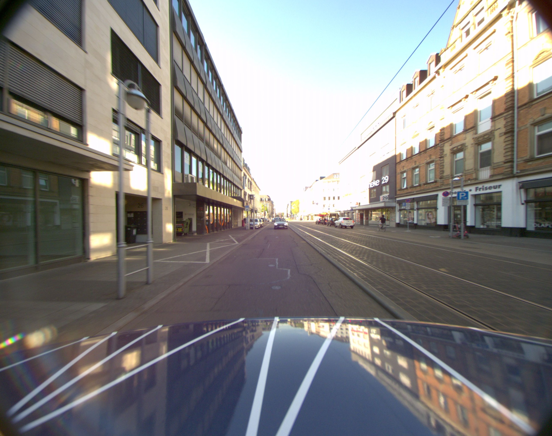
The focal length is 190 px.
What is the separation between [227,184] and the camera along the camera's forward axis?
2505 centimetres

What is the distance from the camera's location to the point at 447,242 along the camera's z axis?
12.4 meters

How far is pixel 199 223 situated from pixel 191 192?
231 inches

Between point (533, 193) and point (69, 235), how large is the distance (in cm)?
2566

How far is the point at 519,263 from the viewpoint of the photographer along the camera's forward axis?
20.5 feet

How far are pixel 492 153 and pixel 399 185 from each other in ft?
39.0

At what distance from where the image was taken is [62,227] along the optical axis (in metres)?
7.02

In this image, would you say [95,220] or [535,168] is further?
[535,168]

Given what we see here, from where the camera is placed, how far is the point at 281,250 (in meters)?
9.89

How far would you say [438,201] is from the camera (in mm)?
20001

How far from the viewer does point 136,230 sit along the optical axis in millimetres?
11474

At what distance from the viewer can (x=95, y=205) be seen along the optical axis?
22.9ft

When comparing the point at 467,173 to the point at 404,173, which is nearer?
the point at 467,173

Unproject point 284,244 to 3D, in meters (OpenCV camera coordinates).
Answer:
(0.46, 1.46, 11.66)

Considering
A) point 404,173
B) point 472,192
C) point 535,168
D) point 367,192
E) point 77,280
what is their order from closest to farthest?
point 77,280 < point 535,168 < point 472,192 < point 404,173 < point 367,192

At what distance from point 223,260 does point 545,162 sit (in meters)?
20.0

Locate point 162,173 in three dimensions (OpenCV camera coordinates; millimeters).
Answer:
(-6555, -2667, 11103)

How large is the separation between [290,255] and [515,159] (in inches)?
695

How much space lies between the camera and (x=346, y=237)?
14047 mm

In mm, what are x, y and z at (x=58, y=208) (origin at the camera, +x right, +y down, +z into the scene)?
(-7871, -405, 6988)

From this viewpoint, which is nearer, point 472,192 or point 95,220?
point 95,220

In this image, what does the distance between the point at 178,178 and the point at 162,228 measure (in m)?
3.72

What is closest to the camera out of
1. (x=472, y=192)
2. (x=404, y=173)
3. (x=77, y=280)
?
(x=77, y=280)
